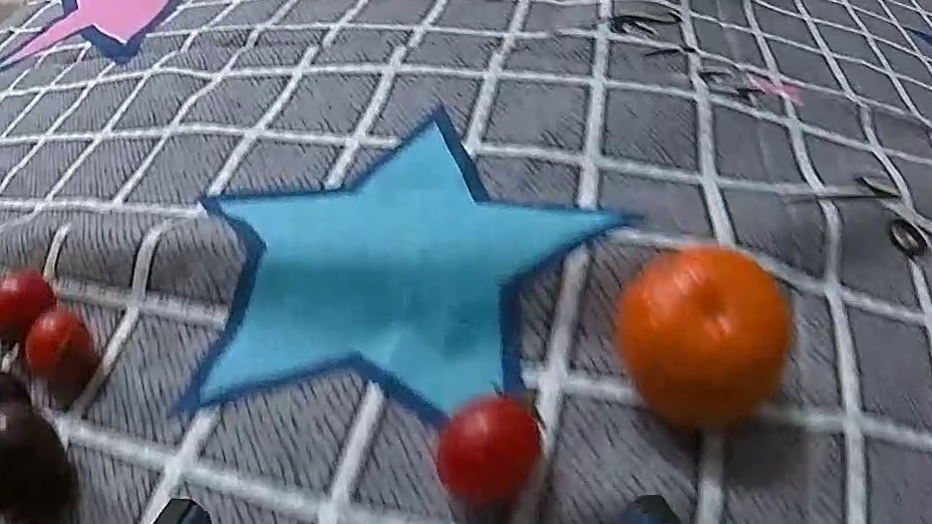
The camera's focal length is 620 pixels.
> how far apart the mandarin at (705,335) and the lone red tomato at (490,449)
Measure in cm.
roughly 4.8 cm
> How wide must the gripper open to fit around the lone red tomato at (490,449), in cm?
roughly 1.9 cm
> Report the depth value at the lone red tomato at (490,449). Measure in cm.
roughly 11.7 cm
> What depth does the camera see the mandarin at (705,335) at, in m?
roughly 0.113 m
